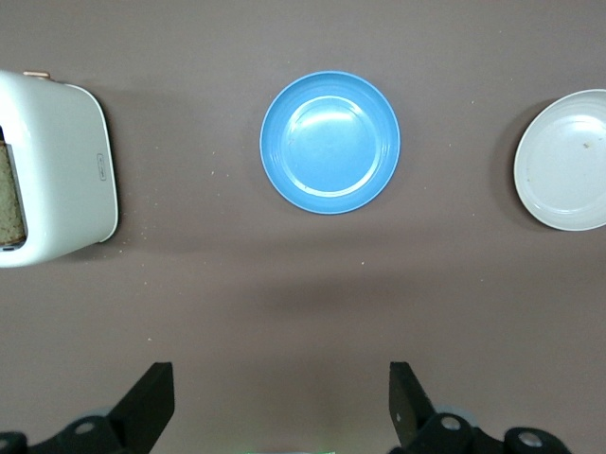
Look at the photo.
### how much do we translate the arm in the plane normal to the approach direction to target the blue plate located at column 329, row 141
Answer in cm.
Right by 4.3 centimetres; up by 16.0 centimetres.

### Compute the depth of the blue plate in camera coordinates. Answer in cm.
Roughly 53.4 centimetres.

